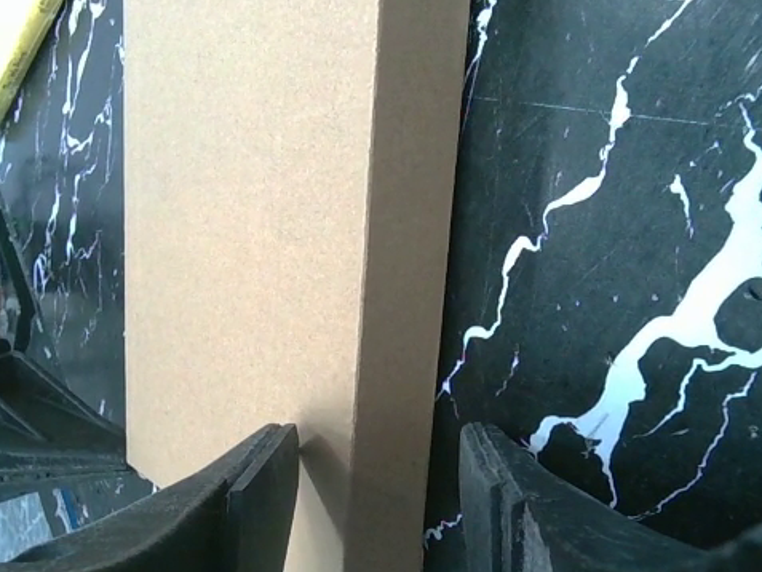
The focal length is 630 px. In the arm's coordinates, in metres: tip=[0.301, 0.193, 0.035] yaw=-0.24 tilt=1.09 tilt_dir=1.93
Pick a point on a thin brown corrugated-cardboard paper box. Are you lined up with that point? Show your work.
Thin brown corrugated-cardboard paper box: pixel (293, 101)
Going straight down, the gripper lands at: (376, 434)
Gap right in the image ~ -0.014 m
Gap up in the image ~ 0.078 m
Image right, in the arm's axes = (cos(yaw), sin(yaw)) = (cos(-0.24), sin(-0.24)) = (0.971, -0.238)
Image up, in the arm's axes = (-sin(yaw), cos(yaw)) = (0.238, 0.971)
Move = gap right * image right + gap up * image up = -0.014 * (0.971, -0.238) + 0.078 * (0.238, 0.971) = (0.005, 0.079) m
Target = tip + move = (0.301, 0.193) + (0.005, 0.079) = (0.306, 0.272) m
Length of the move = sqrt(0.005**2 + 0.079**2) = 0.079 m
Lined up (within 0.02 m)? 0.079 >= 0.02, so no
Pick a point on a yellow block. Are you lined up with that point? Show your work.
Yellow block: pixel (5, 10)
Going straight down, the gripper lands at: (376, 434)
Gap right in the image ~ -0.340 m
Gap up in the image ~ 0.219 m
Image right, in the arm's axes = (cos(yaw), sin(yaw)) = (cos(-0.24), sin(-0.24)) = (0.971, -0.238)
Image up, in the arm's axes = (-sin(yaw), cos(yaw)) = (0.238, 0.971)
Move = gap right * image right + gap up * image up = -0.340 * (0.971, -0.238) + 0.219 * (0.238, 0.971) = (-0.278, 0.294) m
Target = tip + move = (0.301, 0.193) + (-0.278, 0.294) = (0.023, 0.487) m
Length of the move = sqrt((-0.278)**2 + 0.294**2) = 0.405 m
Lined up (within 0.02 m)? 0.405 >= 0.02, so no
